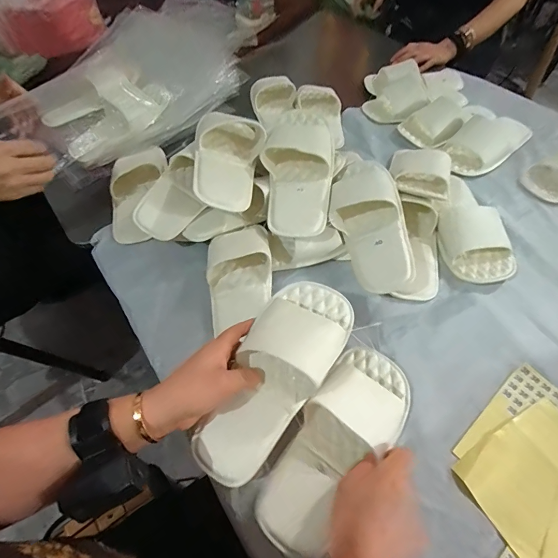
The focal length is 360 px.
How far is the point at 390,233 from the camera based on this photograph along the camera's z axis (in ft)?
1.692

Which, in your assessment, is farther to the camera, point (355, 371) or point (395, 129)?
point (395, 129)

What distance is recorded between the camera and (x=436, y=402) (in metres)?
0.440

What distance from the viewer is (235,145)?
0.632 m

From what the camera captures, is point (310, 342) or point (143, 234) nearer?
point (310, 342)

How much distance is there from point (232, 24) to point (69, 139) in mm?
745

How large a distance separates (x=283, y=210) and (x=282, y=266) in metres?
0.086

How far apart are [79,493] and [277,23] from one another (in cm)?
122.2

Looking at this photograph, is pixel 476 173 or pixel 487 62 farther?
pixel 487 62

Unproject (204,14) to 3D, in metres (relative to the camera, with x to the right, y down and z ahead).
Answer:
(-0.223, -0.791, 1.088)

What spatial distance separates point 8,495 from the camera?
12.16 inches

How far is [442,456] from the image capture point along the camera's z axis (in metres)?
0.404

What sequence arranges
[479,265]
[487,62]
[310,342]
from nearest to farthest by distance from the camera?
[310,342], [479,265], [487,62]

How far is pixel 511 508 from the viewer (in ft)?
1.230

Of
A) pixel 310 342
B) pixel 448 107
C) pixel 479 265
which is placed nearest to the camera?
pixel 310 342

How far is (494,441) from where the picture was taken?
413 millimetres

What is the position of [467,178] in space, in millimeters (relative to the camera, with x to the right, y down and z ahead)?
(348, -186, 673)

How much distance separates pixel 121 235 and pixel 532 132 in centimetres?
83.2

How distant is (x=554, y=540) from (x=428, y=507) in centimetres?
12.0

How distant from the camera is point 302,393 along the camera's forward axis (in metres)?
0.393

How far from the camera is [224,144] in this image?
616mm

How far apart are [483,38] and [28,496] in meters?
1.314

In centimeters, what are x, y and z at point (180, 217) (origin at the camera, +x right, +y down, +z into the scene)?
(-15.6, -9.7, 57.8)
